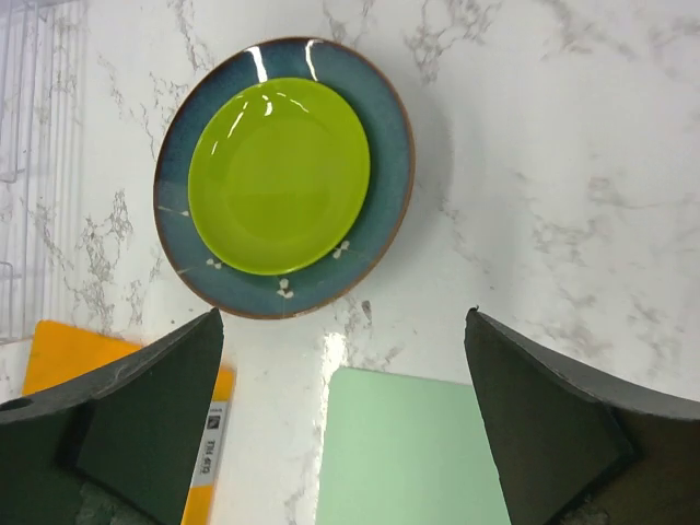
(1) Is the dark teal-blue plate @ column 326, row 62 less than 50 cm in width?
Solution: Yes.
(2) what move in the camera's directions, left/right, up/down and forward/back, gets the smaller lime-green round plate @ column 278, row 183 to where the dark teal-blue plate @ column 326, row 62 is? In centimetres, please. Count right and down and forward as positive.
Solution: +4.0, -8.5, -2.5
